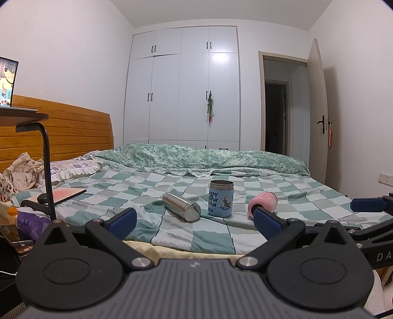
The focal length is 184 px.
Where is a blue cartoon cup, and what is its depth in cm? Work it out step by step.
Location: (220, 198)
Edges: (208, 198), (232, 199)
Size in the image = √((232 - 208)² + (199 - 198)²) = 24 px
Real size ≈ 7.7 cm
Depth = focal length · real size / size in the image = 184 · 7.7 / 24 = 59.0 cm
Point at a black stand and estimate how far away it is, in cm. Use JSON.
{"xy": [47, 172], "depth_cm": 31.5}
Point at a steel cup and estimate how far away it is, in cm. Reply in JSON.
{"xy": [181, 206], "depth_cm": 54.0}
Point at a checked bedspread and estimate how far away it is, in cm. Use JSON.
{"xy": [172, 235], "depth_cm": 42.2}
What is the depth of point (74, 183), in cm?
86.5
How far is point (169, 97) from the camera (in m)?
2.412
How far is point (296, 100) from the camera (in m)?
3.068
